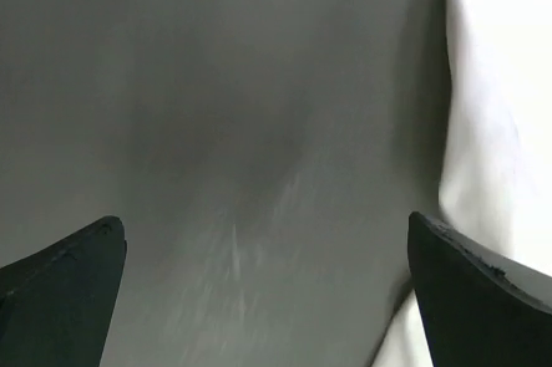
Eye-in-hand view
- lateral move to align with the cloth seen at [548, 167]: 0.124 meters to the right.
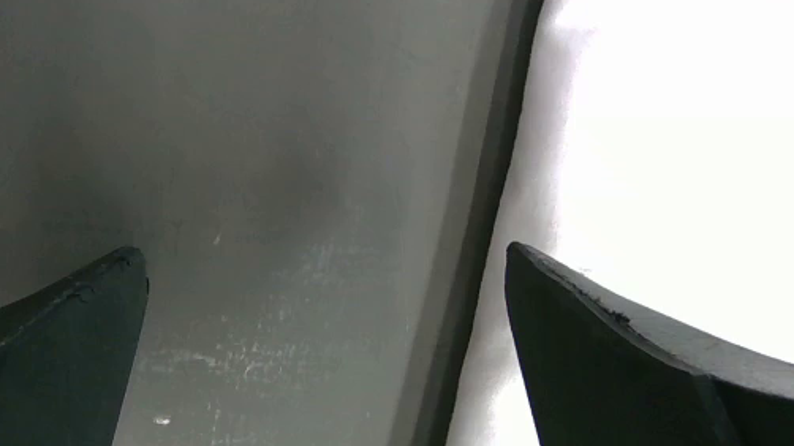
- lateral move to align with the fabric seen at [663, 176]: 0.111 meters to the right.
